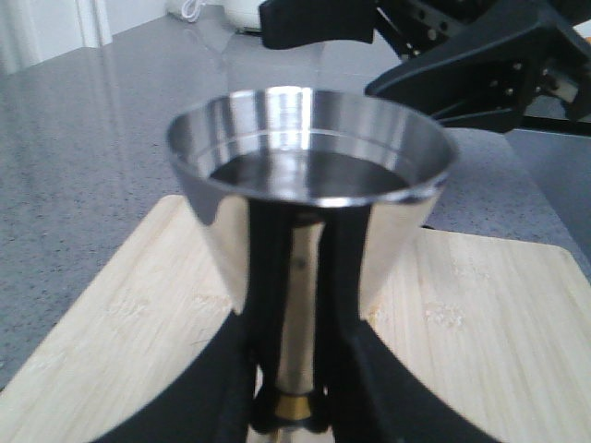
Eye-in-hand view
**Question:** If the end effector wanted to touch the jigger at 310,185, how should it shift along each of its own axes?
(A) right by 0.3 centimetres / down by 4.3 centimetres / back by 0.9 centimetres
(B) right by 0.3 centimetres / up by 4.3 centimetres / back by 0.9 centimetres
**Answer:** (B) right by 0.3 centimetres / up by 4.3 centimetres / back by 0.9 centimetres

